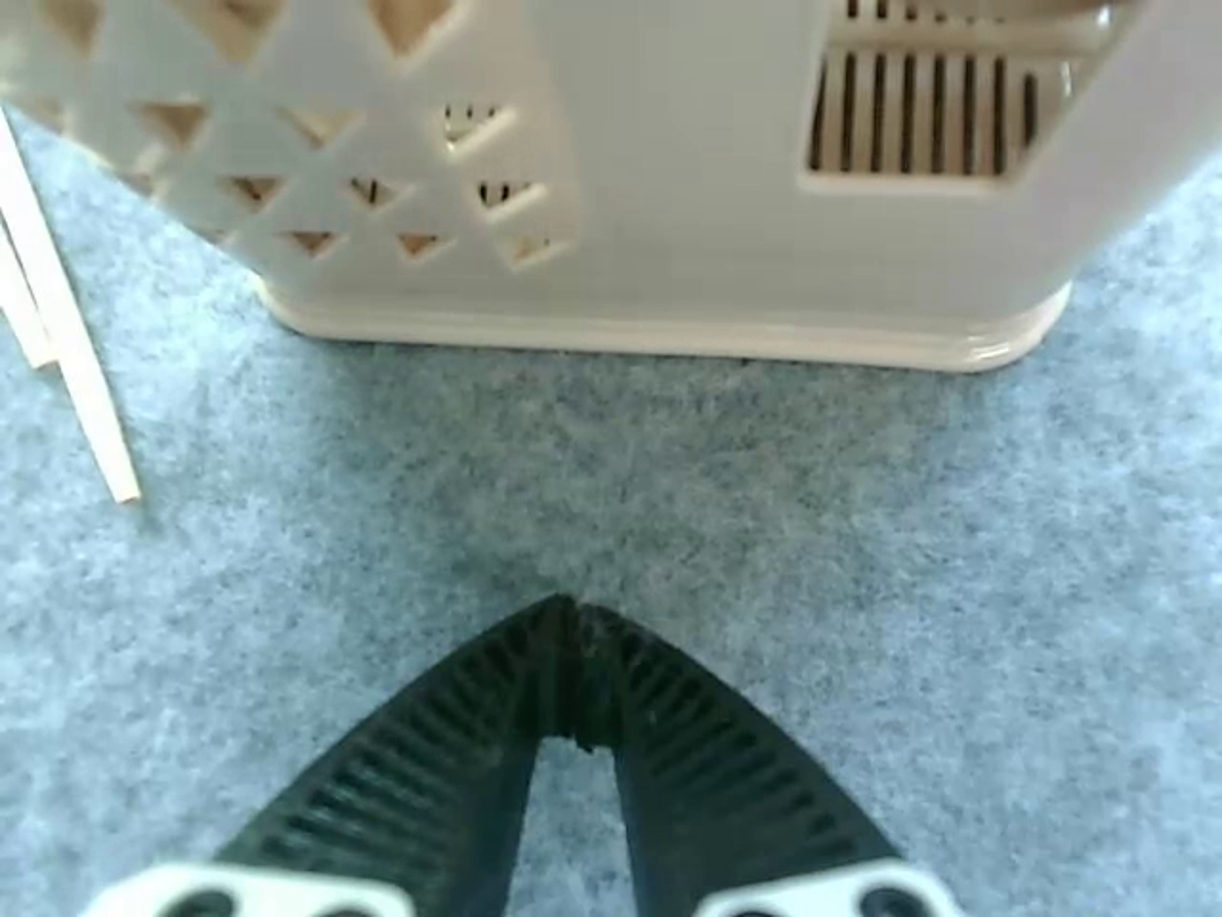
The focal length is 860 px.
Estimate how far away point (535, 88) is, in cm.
8.1
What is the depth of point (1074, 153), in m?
0.084
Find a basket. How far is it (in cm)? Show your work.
Pixel: (669, 172)
Edges: (126, 185), (1175, 185)
Span in pixels = 1175 − 126 = 1049 px
True span ≈ 12.4 cm
Distance from the camera = focal length × true span / span in pixels = 860 × 12.4 / 1049 = 10.2 cm
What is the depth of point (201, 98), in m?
0.089
